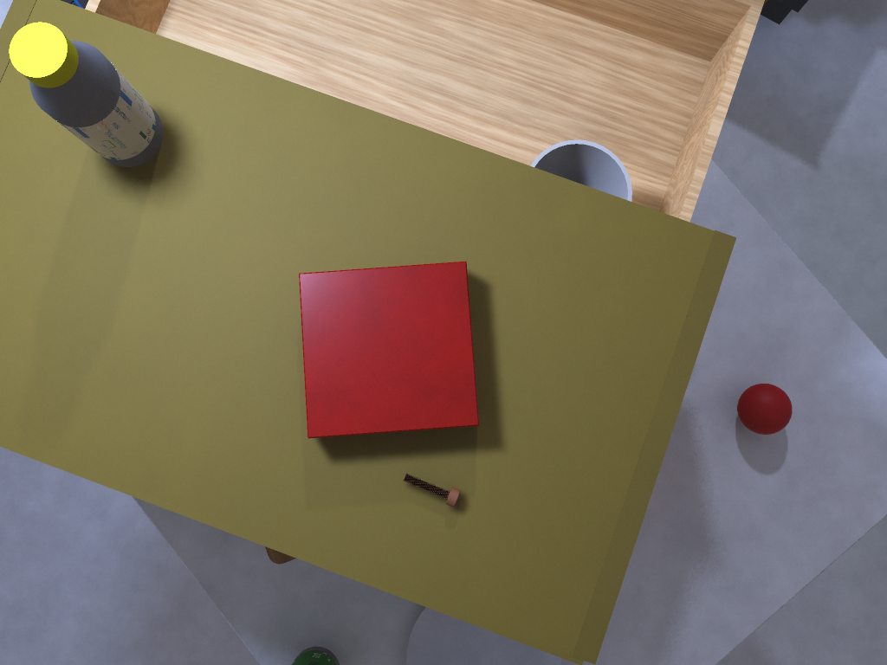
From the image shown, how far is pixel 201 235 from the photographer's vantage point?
534 mm

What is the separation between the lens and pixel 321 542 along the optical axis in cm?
51.2

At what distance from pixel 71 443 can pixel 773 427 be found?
27.44 inches

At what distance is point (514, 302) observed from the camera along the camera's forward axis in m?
0.53

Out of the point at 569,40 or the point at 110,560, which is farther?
the point at 110,560

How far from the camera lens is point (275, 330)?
527 millimetres

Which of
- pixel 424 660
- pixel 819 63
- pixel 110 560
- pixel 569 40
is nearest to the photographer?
pixel 569 40

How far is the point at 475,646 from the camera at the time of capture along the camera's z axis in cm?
90.1

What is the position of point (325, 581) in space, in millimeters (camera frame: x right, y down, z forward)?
(-132, 278, 912)

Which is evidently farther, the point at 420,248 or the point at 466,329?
the point at 420,248

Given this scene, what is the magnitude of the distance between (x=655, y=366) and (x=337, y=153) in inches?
9.85

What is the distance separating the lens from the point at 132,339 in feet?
1.73

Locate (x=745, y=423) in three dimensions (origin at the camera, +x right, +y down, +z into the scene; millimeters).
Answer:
(333, 101, 901)

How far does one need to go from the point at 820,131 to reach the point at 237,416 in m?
1.54

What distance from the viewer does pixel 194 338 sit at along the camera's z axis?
52.7cm

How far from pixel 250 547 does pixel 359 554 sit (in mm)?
449

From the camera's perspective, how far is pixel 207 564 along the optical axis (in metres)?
0.91
